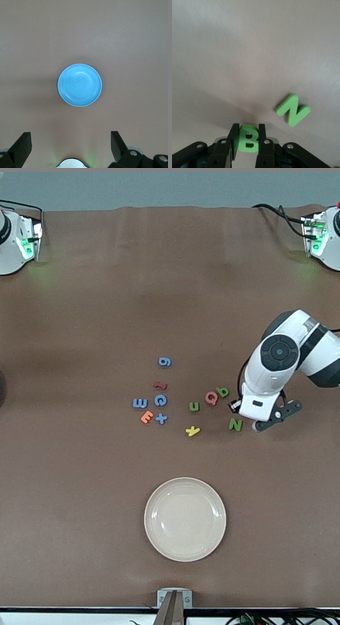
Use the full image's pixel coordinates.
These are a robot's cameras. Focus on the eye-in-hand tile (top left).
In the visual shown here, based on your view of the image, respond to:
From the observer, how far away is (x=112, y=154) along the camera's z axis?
70.4 centimetres

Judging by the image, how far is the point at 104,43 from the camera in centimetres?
59.4

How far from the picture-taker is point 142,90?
63.5 cm

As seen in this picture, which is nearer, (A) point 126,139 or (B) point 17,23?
(B) point 17,23

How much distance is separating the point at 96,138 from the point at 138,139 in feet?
0.699

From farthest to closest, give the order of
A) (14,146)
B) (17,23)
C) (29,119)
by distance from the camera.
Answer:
(29,119) > (17,23) > (14,146)

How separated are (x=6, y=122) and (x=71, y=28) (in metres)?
0.559

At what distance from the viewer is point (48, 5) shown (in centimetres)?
56.3

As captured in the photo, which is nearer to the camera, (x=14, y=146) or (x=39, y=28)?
(x=14, y=146)

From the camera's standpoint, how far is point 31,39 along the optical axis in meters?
0.591

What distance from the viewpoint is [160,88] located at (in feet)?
2.077

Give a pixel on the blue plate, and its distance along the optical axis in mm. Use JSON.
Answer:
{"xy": [79, 85], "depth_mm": 628}

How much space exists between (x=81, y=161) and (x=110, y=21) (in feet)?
2.295

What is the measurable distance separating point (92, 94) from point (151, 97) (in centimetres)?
27.9

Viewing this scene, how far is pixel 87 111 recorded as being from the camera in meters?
0.656

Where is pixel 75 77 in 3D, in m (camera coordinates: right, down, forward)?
(-0.041, -0.031, 0.620)

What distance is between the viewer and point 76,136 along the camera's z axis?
684 mm

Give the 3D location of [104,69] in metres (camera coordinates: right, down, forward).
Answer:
(0.091, -0.064, 0.617)
